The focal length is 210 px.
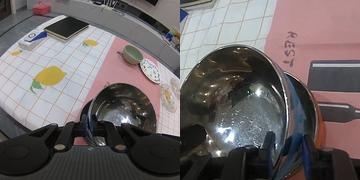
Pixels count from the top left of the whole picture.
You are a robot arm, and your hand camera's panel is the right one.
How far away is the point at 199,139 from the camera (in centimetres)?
17.9

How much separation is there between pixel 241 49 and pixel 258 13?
246 millimetres

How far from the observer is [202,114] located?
195 mm

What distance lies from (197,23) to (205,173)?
0.472m

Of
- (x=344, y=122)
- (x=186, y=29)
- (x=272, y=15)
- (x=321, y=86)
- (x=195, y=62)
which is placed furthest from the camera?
(x=186, y=29)

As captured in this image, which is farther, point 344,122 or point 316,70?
point 316,70

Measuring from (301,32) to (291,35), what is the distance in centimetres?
1.6

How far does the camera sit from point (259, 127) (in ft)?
0.599

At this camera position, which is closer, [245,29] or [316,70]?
[316,70]

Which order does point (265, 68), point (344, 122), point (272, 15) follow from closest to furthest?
point (265, 68), point (344, 122), point (272, 15)

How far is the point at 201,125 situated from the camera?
0.191 metres

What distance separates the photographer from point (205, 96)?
0.195m

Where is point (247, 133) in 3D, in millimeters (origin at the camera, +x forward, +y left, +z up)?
(186, 20, -37)

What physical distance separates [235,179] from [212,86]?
0.134 meters

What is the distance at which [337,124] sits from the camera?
10.04 inches

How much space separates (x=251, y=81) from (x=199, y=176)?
0.407 ft

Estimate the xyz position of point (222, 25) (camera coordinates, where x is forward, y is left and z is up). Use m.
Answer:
(0.424, 0.099, 0.130)

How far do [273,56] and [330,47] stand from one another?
0.091 metres

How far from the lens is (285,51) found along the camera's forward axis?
32.6cm

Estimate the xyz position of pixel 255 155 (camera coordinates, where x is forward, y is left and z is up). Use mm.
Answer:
(99, 7, -31)

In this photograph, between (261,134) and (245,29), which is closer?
(261,134)

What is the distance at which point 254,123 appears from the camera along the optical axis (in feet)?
0.611

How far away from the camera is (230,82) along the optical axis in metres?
0.194
